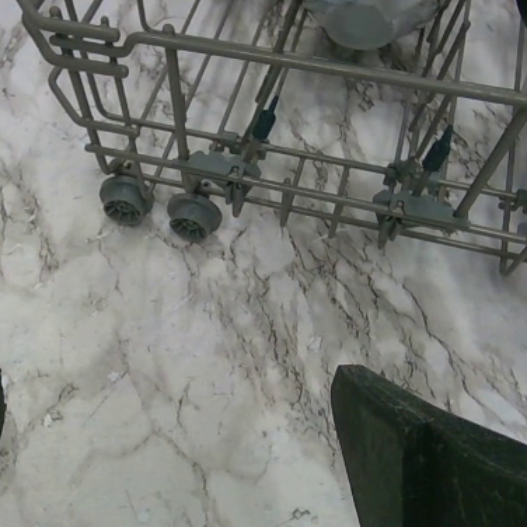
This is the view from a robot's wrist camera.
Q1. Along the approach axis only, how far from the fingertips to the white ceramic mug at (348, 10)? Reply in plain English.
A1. Depth-wise, along the approach, the white ceramic mug at (348, 10) lies in front of the fingers by 29 centimetres.

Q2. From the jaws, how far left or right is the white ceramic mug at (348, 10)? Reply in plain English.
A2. Laterally, the white ceramic mug at (348, 10) lies away from the gripper tips by 11 centimetres right.

